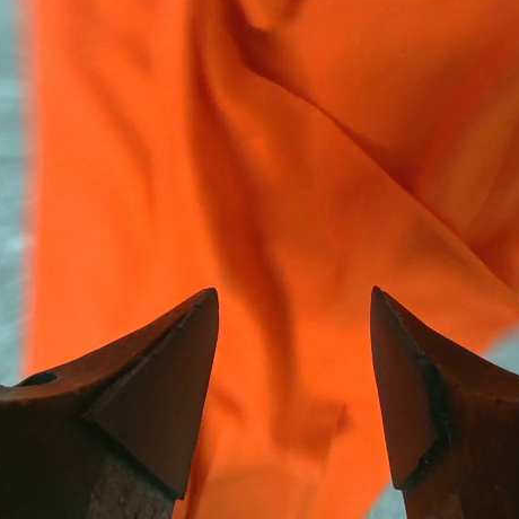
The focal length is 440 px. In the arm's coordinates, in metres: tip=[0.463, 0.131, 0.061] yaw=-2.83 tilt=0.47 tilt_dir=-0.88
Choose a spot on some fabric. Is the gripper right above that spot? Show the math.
Fabric: at (288, 143)
Spot straight below the gripper: (315, 246)
Error right in the picture ≈ -0.010 m
Error up in the picture ≈ 0.043 m
Picture right, in the arm's axes = (cos(yaw), sin(yaw)) = (cos(-2.83), sin(-2.83)) = (-0.952, -0.307)
Picture up, in the arm's axes = (-sin(yaw), cos(yaw)) = (0.307, -0.952)
Move = error right × picture right + error up × picture up = -0.010 × (-0.952, -0.307) + 0.043 × (0.307, -0.952) = (0.023, -0.038) m
New position = tip + move = (0.463, 0.131) + (0.023, -0.038) = (0.486, 0.093) m
Length of the move = √(0.023² + (-0.038)²) = 0.044 m
Lined up (within 0.02 m)? 0.044 ≥ 0.02, so no
